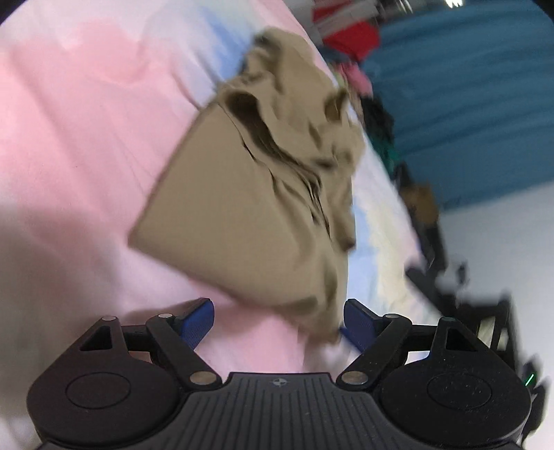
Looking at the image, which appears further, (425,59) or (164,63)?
(425,59)

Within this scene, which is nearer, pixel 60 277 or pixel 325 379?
pixel 325 379

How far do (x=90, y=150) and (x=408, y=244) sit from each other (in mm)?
917

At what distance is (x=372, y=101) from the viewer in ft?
3.92

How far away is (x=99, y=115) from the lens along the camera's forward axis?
0.12 metres

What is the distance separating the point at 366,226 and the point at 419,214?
4.643 ft

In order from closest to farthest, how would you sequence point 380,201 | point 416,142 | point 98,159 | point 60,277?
point 60,277 < point 98,159 < point 380,201 < point 416,142

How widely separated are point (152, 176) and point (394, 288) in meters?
0.60

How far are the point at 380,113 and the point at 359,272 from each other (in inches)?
46.52

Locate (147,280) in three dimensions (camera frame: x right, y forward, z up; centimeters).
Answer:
(-7.3, 12.7, -2.2)

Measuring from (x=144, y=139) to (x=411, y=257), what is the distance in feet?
2.97

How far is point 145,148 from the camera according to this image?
0.467 feet

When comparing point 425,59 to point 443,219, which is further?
point 443,219

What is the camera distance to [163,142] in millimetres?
155

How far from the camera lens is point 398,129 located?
4.858 feet

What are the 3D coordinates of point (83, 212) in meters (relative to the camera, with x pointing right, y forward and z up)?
(-0.102, 0.104, 0.015)

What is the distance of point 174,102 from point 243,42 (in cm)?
19.6

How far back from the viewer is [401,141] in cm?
153.7

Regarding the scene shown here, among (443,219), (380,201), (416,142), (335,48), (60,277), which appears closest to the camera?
(60,277)

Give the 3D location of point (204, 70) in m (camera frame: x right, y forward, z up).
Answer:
(-0.074, 0.202, 0.166)

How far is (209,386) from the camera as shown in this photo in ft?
0.19

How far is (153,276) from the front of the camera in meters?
0.13

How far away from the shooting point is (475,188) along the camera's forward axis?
1591 millimetres
